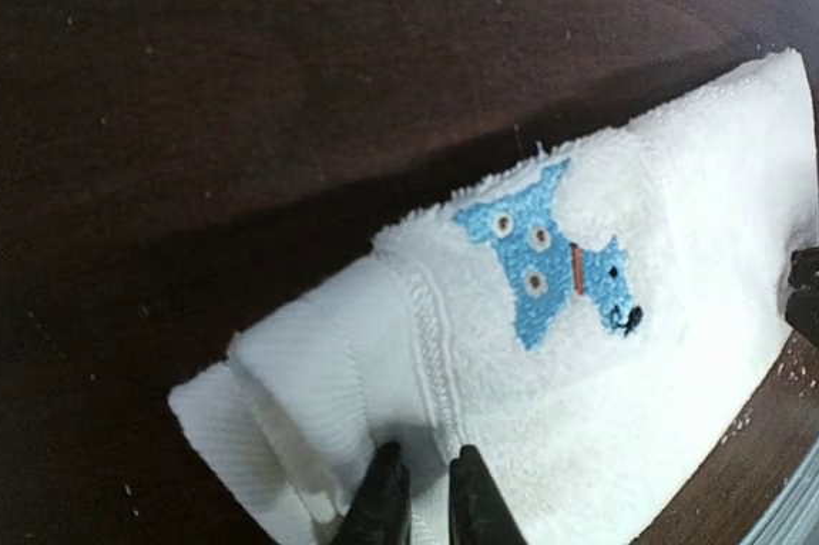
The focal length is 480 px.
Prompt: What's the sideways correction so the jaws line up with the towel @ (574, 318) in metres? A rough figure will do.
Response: right by 0.03

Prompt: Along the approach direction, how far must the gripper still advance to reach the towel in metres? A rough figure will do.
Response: 0.02

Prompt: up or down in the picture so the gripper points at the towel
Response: up

